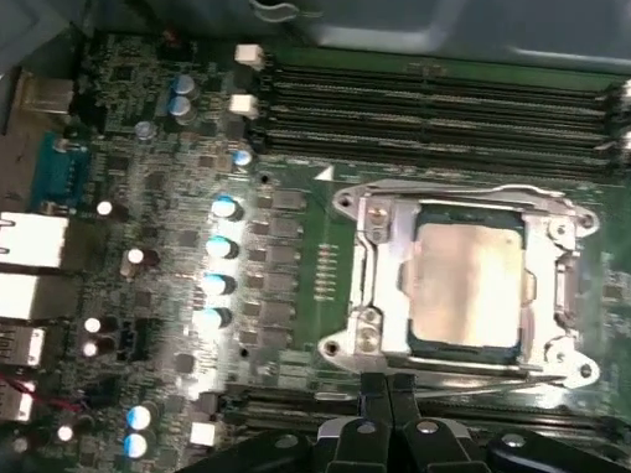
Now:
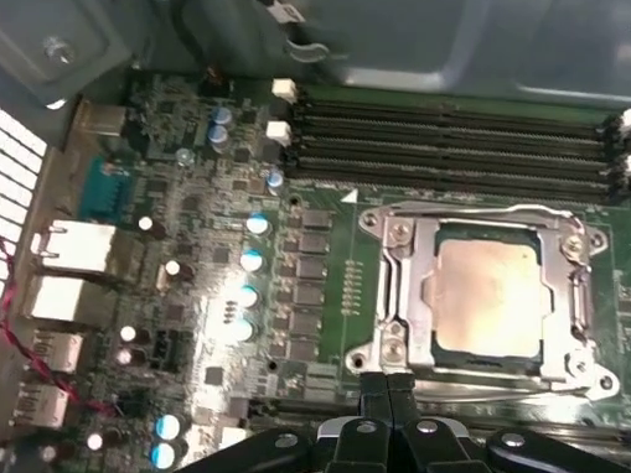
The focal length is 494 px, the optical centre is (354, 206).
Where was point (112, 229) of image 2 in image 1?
[64, 221]
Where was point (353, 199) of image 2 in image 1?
[328, 177]
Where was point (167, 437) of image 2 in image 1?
[138, 427]
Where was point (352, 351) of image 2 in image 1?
[326, 338]
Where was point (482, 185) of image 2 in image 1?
[468, 160]
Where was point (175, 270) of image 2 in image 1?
[138, 258]
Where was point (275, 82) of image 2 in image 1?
[239, 48]
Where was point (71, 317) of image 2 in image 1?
[27, 316]
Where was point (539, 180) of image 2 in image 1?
[530, 154]
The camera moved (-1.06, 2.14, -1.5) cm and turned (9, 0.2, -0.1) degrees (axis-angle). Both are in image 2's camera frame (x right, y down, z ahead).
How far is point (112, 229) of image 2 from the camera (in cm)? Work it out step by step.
Match in image 1: (64, 221)
Lens distortion: small
Corrected for the turn = (64, 221) rotated by (-9, -0.2, 0.1) degrees = (57, 299)
Parallax in y = 299 - 229 = 70 px
Pixels from centre = 299 - 206 = 93 px
Depth = (focal length * move down - pixels from centre * move ahead) / parallax = (494 * 2.14 - 93 * (-1.5)) / 70 = (1057.16 - (-139.5)) / 70 = 1196.66 / 70 = 17.1 cm
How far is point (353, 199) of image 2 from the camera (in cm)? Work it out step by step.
Match in image 1: (328, 177)
Lens distortion: small
Corrected for the turn = (328, 177) rotated by (-9, -0.2, 0.1) degrees = (326, 255)
Parallax in y = 255 - 199 = 56 px
Pixels from centre = 255 - 206 = 49 px
Depth = (focal length * move down - pixels from centre * move ahead) / parallax = (494 * 2.14 - 49 * (-1.5)) / 56 = (1057.16 - (-73.5)) / 56 = 1130.66 / 56 = 20.2 cm
